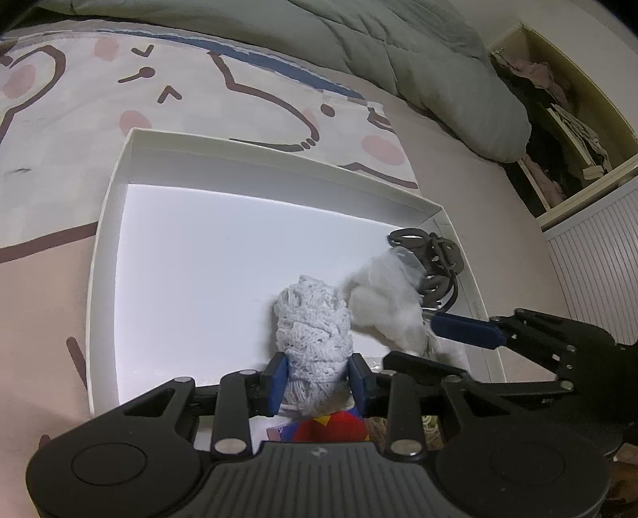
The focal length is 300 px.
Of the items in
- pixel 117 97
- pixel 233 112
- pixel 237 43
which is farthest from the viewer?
pixel 237 43

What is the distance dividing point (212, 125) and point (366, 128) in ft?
0.75

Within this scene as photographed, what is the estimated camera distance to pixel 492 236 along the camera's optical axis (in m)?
0.55

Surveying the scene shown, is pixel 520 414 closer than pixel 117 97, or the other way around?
pixel 520 414

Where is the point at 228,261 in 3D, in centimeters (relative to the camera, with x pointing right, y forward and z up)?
(-6.1, 19.4, 2.0)

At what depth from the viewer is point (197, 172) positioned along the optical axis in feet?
0.61

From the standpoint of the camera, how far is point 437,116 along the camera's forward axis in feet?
2.24

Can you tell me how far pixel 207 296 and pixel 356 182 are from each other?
0.16 meters

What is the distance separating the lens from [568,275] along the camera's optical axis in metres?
0.82

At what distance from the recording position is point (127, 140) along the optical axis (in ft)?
0.43

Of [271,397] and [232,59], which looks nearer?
[271,397]

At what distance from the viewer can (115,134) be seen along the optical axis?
0.573ft

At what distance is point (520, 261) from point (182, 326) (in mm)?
741

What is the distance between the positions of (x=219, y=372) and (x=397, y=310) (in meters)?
0.13

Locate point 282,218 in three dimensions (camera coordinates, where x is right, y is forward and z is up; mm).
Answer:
(-30, 235, 59)

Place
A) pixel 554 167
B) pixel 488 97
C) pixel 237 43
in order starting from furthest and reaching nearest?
1. pixel 554 167
2. pixel 488 97
3. pixel 237 43

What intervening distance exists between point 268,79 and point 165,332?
32.2 cm

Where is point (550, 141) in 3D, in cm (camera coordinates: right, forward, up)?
(104.2, 90.6, 67.6)

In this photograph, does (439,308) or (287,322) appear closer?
(287,322)

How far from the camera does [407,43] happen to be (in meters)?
0.48

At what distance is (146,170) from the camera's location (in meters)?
0.17

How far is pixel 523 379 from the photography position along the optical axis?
40.7cm

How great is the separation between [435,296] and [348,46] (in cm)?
53.0
